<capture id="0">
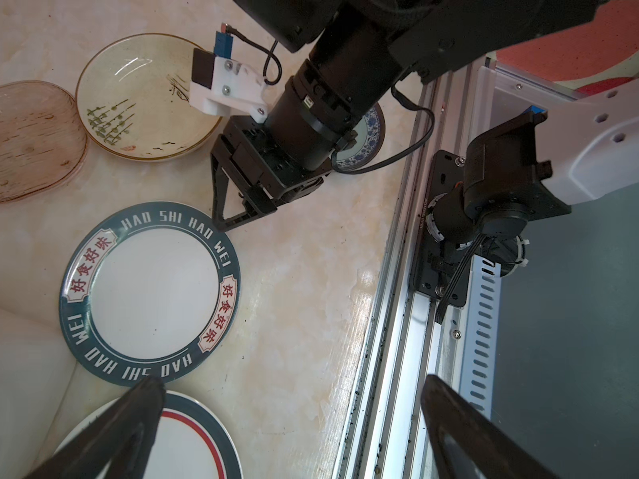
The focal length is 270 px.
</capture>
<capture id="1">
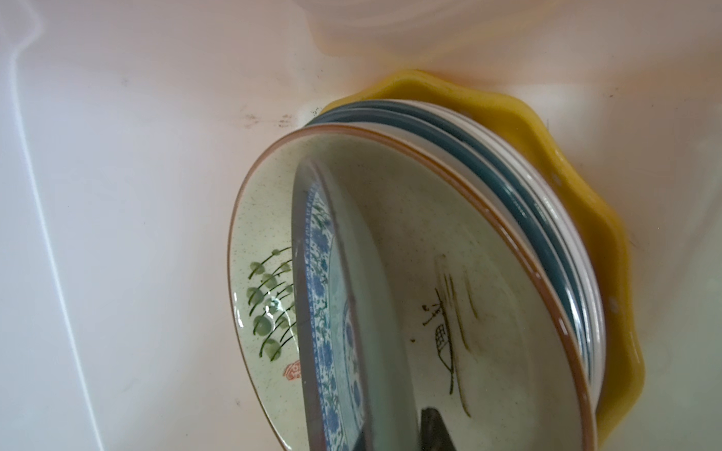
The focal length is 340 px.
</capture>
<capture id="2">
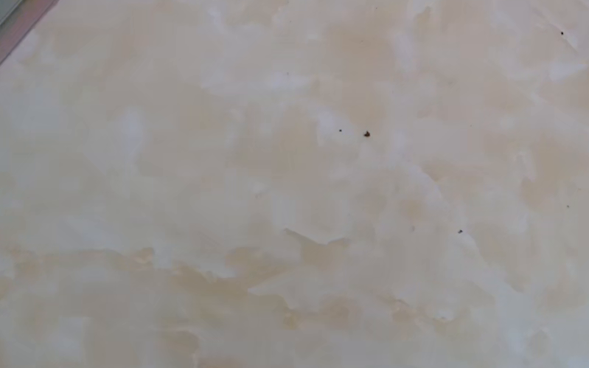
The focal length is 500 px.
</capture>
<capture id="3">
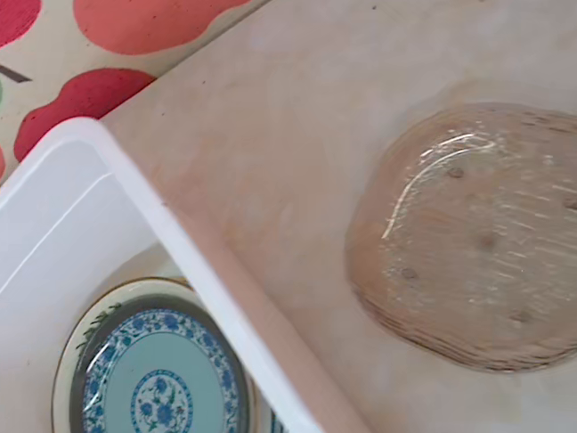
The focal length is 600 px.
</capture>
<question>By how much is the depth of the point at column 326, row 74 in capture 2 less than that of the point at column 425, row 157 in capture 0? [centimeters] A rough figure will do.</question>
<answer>17 cm</answer>
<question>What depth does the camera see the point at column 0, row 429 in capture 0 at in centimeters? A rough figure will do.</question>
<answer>22 cm</answer>
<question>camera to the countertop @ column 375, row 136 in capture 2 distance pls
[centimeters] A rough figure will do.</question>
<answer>23 cm</answer>
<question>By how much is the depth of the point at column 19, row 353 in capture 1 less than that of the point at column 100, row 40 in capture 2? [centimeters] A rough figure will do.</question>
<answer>5 cm</answer>
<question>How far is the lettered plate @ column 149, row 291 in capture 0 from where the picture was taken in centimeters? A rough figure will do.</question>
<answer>28 cm</answer>
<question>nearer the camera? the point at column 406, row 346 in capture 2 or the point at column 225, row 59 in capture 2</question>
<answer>the point at column 406, row 346 in capture 2</answer>
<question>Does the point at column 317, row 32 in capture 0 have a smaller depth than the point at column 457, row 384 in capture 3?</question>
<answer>yep</answer>
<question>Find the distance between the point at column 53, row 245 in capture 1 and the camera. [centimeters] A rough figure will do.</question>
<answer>17 cm</answer>
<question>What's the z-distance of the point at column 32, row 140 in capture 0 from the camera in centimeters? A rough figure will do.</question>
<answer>29 cm</answer>
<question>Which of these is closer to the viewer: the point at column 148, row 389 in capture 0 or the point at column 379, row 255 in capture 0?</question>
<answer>the point at column 148, row 389 in capture 0</answer>
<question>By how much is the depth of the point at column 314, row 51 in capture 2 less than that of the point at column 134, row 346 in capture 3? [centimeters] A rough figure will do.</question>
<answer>21 cm</answer>
